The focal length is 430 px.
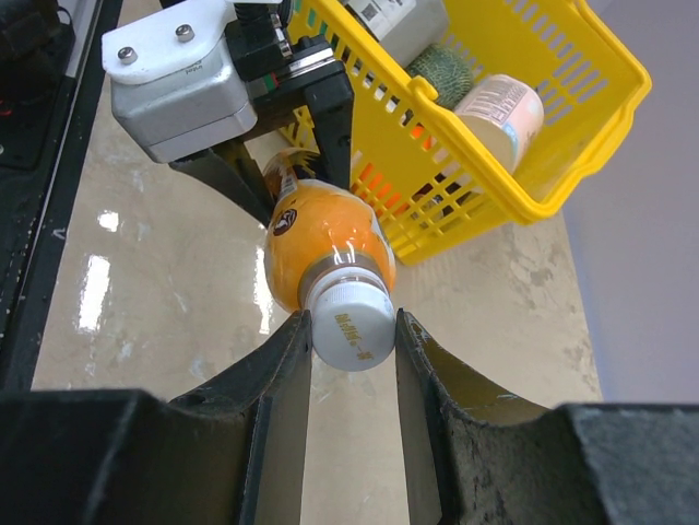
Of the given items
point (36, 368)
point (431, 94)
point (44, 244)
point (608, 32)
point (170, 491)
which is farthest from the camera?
point (608, 32)

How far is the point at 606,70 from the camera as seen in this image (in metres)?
0.514

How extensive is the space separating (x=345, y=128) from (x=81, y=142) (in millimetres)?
401

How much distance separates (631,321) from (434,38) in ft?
1.551

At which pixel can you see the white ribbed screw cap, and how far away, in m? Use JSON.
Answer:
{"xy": [352, 325], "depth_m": 0.146}

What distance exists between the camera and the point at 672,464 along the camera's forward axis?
3.0 cm

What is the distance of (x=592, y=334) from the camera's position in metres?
0.657

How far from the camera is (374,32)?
48.9 cm

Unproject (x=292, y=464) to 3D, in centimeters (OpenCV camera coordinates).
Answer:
(-1.4, 4.2, 9.2)

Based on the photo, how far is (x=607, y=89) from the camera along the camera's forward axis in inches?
20.67

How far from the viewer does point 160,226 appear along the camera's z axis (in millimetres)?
476

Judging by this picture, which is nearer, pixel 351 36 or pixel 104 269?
pixel 351 36

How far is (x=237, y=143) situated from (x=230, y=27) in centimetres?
8.6

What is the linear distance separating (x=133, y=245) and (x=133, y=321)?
83 millimetres

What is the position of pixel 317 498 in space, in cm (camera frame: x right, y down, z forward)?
(-4.2, 23.6, 43.9)

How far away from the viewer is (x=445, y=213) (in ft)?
1.493

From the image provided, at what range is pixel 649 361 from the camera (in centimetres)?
57.8

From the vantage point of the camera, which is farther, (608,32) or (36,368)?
(608,32)
